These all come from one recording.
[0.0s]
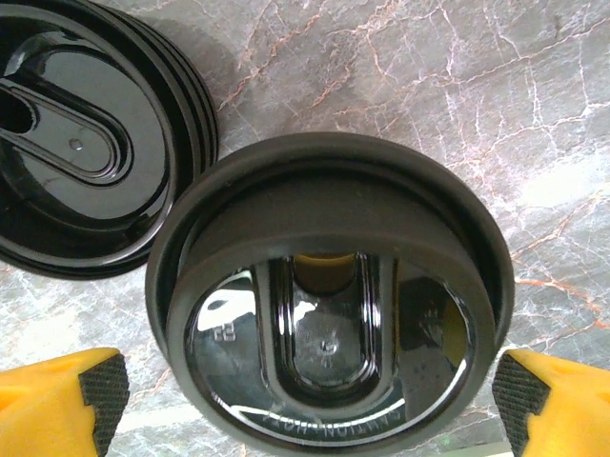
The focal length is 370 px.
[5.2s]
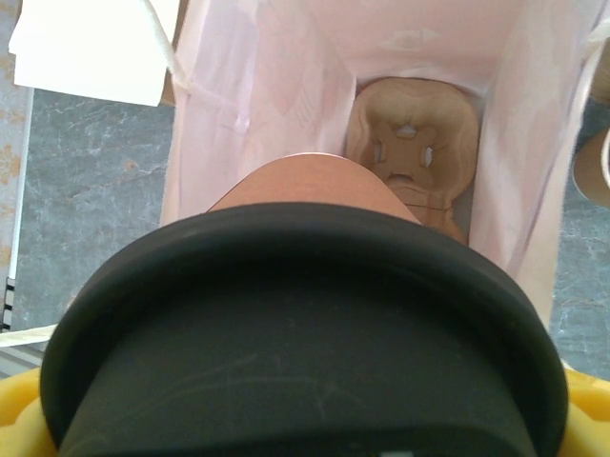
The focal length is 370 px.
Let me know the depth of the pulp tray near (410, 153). Around 294 mm
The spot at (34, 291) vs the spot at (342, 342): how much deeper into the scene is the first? Around 457 mm
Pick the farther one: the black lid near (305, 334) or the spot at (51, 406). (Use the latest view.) The spot at (51, 406)
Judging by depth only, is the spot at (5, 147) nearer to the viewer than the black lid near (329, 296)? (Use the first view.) No
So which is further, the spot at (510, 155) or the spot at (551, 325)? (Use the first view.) The spot at (551, 325)
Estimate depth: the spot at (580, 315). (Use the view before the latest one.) Around 200 mm
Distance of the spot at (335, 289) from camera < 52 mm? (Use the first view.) No
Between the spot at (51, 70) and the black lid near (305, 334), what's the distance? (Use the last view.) Around 487 mm
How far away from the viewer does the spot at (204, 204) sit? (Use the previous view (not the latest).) Around 83 mm
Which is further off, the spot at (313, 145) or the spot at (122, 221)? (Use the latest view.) The spot at (122, 221)
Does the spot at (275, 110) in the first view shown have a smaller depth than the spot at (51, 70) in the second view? Yes
